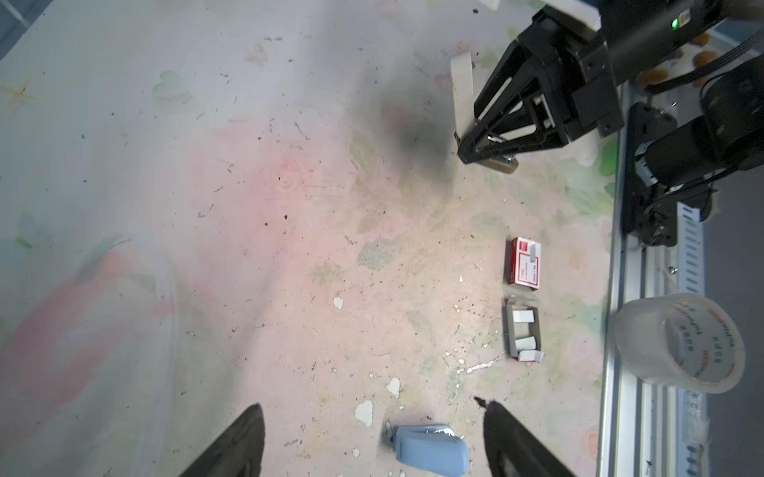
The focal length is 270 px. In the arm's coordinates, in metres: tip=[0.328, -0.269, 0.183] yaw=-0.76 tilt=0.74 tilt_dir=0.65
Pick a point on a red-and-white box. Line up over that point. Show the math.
Red-and-white box: pixel (526, 249)
Going straight down, the gripper lands at: (344, 365)
Error right in the image ≈ 0.204 m
Error up in the image ≈ 0.113 m
Image right, in the arm's axes = (cos(yaw), sin(yaw)) = (cos(-0.76), sin(-0.76)) = (0.725, -0.689)
Image up, in the arm's axes = (-sin(yaw), cos(yaw)) = (0.689, 0.725)
Move = error right * image right + error up * image up = 0.204 * (0.725, -0.689) + 0.113 * (0.689, 0.725) = (0.226, -0.059) m
Goal = tip + move = (0.328, -0.269) + (0.226, -0.059) = (0.554, -0.328) m
Length of the move = sqrt(0.226^2 + (-0.059)^2) = 0.234 m
Lined up before moving (within 0.02 m)? 0.234 >= 0.02, so no
